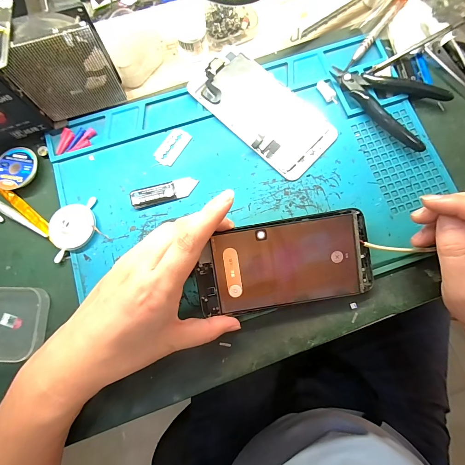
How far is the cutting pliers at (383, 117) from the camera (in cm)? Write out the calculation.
Edge pixels: (331, 72), (453, 97)
Real size across the line of sight: about 13.0 cm
Apparent size = sqrt((453 - 331)^2 + (97 - 72)^2) = 125 px
Focal length: about 260 px
Distance from the camera = focal length * real size / apparent size = 260 * 13.0 / 125 = 27.0 cm
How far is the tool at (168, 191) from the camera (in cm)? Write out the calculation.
Edge pixels: (130, 201), (197, 184)
Real size across the line of sight: about 6.9 cm
Apparent size = sqrt((197 - 130)^2 + (201 - 184)^2) = 69 px
Distance from the camera = focal length * real size / apparent size = 260 * 6.9 / 69 = 26.0 cm
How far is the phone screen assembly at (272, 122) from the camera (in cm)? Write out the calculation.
Edge pixels: (208, 62), (317, 158)
Real size across the line of sight: about 15.2 cm
Apparent size = sqrt((317 - 208)^2 + (158 - 62)^2) = 145 px
Distance from the camera = focal length * real size / apparent size = 260 * 15.2 / 145 = 27.3 cm
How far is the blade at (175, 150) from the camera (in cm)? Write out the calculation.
Edge pixels: (184, 131), (160, 163)
Real size across the line of sight: about 4.3 cm
Apparent size = sqrt((184 - 160)^2 + (163 - 131)^2) = 40 px
Distance from the camera = focal length * real size / apparent size = 260 * 4.3 / 40 = 27.9 cm
